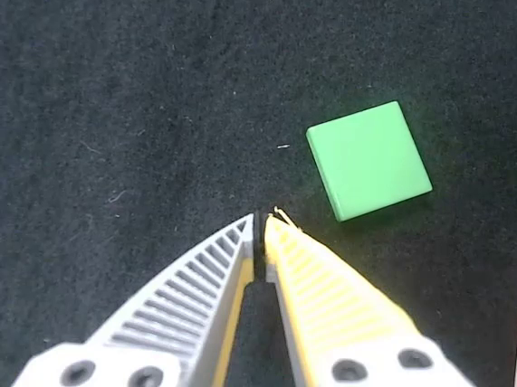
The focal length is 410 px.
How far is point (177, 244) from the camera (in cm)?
14.5
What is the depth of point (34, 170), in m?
0.147
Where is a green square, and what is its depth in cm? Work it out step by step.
Position in the image: (368, 159)
Edge pixels: (320, 176), (415, 143)
Apparent size = √((415 - 320)² + (176 - 143)²) = 101 px
True size ≈ 3.5 cm
Depth = focal length · true size / apparent size = 410 · 3.5 / 101 = 14.2 cm
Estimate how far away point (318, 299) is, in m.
0.096
